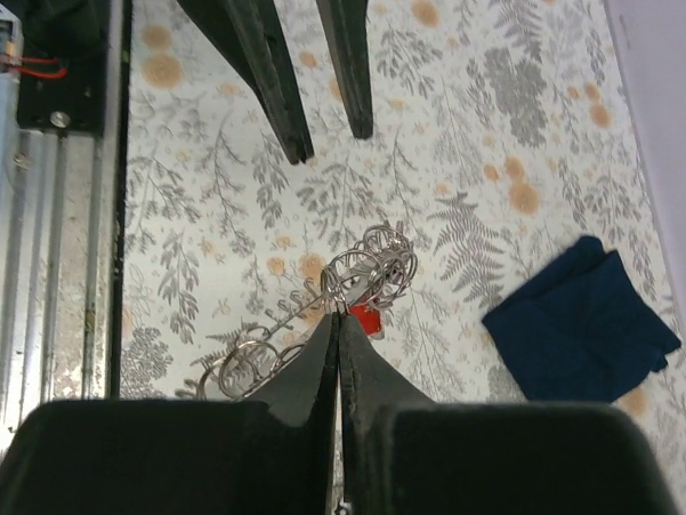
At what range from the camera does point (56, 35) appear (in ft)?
1.269

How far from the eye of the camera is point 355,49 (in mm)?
111

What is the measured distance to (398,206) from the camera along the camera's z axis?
0.512 meters

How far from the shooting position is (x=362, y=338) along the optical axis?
0.116 m

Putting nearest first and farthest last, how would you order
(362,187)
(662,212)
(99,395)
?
(99,395) < (362,187) < (662,212)

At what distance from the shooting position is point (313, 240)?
18.44 inches

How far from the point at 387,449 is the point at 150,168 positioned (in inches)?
17.83

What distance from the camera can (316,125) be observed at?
19.83 inches

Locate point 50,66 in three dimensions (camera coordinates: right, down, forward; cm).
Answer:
(-27.2, -17.7, 41.4)

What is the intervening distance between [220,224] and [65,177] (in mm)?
144

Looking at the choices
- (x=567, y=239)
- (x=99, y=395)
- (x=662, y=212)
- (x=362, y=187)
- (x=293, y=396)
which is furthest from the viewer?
(x=662, y=212)

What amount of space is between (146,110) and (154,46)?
0.247 ft

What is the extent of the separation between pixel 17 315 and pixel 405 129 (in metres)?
0.438

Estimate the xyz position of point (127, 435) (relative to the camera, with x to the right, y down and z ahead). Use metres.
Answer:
(-0.016, 0.013, 0.032)

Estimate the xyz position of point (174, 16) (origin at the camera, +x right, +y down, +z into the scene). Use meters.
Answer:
(-0.181, -0.259, 0.480)

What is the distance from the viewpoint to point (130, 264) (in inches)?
15.99

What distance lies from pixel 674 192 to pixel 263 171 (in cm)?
59.0

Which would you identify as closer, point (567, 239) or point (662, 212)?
point (567, 239)

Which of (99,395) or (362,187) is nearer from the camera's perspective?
(99,395)

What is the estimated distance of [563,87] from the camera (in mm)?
651

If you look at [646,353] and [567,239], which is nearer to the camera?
[646,353]

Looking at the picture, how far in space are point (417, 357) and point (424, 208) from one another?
0.172 m

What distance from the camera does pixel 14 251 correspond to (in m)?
0.378
